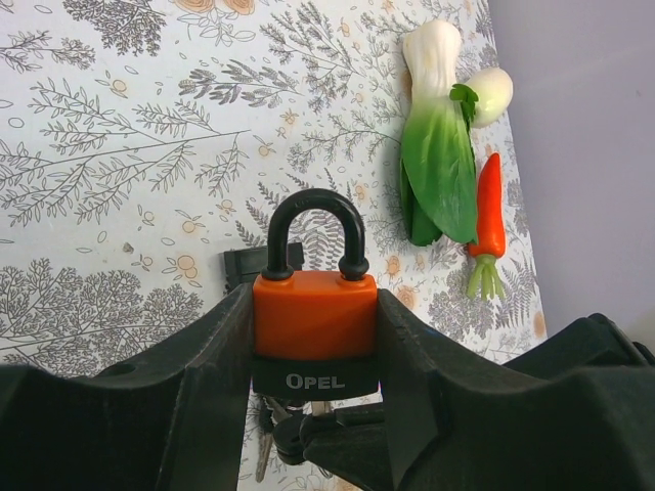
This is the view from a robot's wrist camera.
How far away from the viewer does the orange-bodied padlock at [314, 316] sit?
130 millimetres
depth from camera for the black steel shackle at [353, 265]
131 millimetres
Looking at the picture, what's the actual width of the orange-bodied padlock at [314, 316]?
40 millimetres
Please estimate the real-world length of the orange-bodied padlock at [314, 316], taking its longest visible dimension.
71 millimetres
